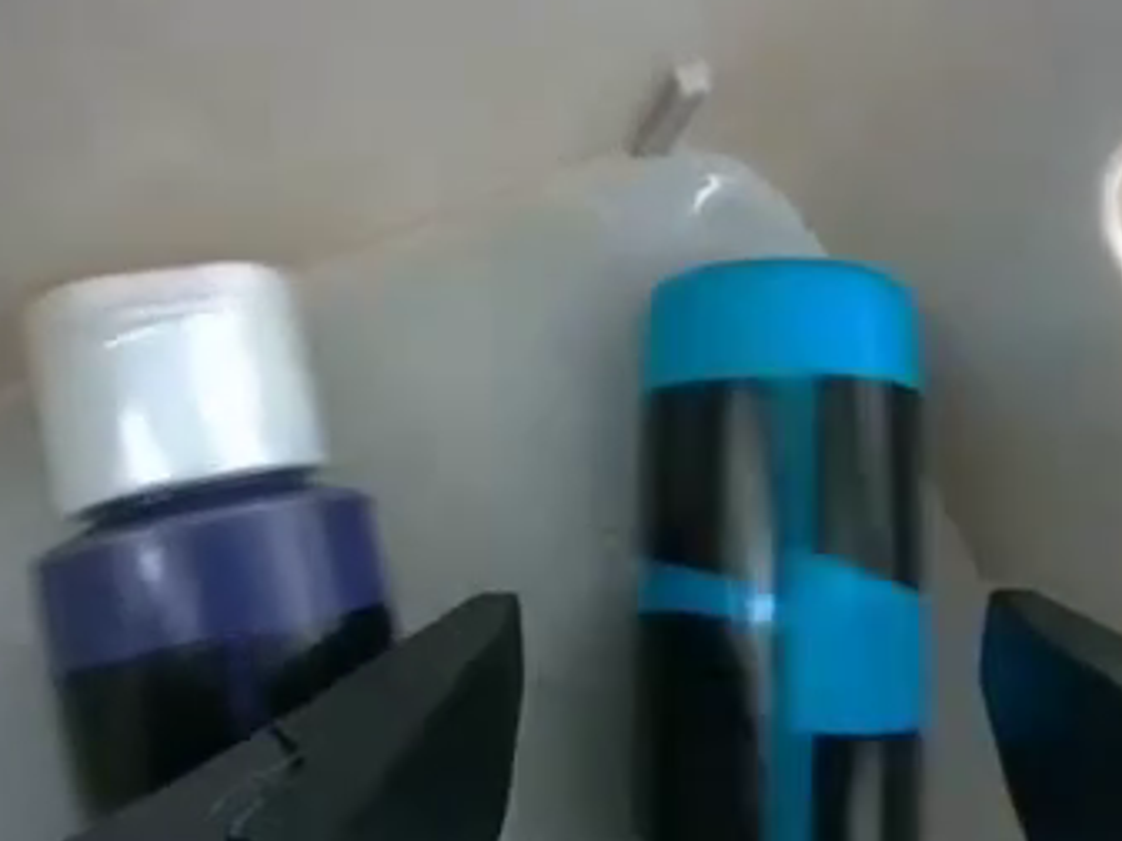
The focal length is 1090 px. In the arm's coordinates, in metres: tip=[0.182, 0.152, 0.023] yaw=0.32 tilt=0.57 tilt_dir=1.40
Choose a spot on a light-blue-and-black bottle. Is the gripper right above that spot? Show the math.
Light-blue-and-black bottle: at (786, 619)
Where the gripper would land: (760, 633)
Error right in the picture ≈ -0.002 m
Error up in the picture ≈ 0.002 m
Picture right, in the arm's axes = (cos(yaw), sin(yaw)) = (cos(0.32), sin(0.32)) = (0.949, 0.315)
Picture up, in the arm's axes = (-sin(yaw), cos(yaw)) = (-0.315, 0.949)
Move = error right * picture right + error up * picture up = -0.002 * (0.949, 0.315) + 0.002 * (-0.315, 0.949) = (-0.003, 0.001) m
New position = tip + move = (0.182, 0.152) + (-0.003, 0.001) = (0.179, 0.153) m
Distance to move = sqrt((-0.003)^2 + 0.001^2) = 0.003 m
Lined up (within 0.02 m)? 0.003 < 0.02, so yes
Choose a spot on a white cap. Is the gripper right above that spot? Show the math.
White cap: at (178, 388)
Where the gripper would land: (760, 633)
Error right in the picture ≈ -0.057 m
Error up in the picture ≈ 0.023 m
Picture right, in the arm's axes = (cos(yaw), sin(yaw)) = (cos(0.32), sin(0.32)) = (0.949, 0.315)
Picture up, in the arm's axes = (-sin(yaw), cos(yaw)) = (-0.315, 0.949)
Move = error right * picture right + error up * picture up = -0.057 * (0.949, 0.315) + 0.023 * (-0.315, 0.949) = (-0.061, 0.004) m
New position = tip + move = (0.182, 0.152) + (-0.061, 0.004) = (0.121, 0.156) m
Distance to move = sqrt((-0.061)^2 + 0.004^2) = 0.061 m
Lined up (within 0.02 m)? 0.061 >= 0.02, so no
